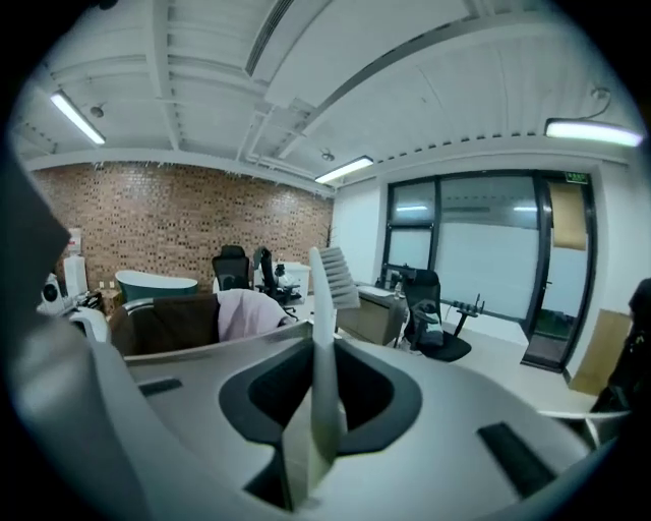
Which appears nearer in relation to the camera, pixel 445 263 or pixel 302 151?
pixel 445 263

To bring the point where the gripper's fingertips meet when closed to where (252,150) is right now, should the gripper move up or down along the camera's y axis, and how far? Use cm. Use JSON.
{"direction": "up", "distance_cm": 181.0}

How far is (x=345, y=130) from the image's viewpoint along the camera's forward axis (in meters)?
1.821

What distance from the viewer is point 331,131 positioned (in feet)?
6.135

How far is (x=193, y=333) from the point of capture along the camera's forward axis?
1.297ft

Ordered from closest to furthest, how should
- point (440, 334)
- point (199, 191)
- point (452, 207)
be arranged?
point (440, 334) → point (452, 207) → point (199, 191)

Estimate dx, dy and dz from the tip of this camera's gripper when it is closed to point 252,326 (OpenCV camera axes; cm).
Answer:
(-21.8, 14.9, 32.6)

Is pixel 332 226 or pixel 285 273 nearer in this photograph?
pixel 285 273

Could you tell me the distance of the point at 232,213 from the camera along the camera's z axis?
105.58 inches

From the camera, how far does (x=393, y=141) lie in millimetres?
1905

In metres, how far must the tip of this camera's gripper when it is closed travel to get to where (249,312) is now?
0.424

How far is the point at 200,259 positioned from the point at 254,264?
4.370 ft

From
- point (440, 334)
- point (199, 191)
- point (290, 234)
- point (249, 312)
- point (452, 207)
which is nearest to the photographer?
point (249, 312)

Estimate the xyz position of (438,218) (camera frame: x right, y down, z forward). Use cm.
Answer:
(188.0, -71.0, 215.2)

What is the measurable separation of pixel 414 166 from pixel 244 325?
9.761 feet

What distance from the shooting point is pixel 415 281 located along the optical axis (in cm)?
148.7

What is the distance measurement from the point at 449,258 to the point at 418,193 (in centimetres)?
127.1

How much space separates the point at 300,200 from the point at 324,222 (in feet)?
2.753

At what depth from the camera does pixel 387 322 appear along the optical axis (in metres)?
1.516

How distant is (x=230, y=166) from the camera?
7.580ft

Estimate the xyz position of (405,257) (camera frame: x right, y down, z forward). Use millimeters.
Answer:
(1486, -60, 2654)

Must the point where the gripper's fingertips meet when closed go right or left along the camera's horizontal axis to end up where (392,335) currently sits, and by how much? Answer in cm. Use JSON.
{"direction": "right", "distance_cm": 80.1}

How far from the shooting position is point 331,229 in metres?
3.785

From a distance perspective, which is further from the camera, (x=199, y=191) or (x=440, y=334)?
(x=199, y=191)

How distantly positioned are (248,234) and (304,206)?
1449mm

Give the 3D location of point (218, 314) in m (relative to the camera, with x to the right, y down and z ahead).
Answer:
(-0.367, 0.185, 0.451)

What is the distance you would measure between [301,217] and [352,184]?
1.398 meters
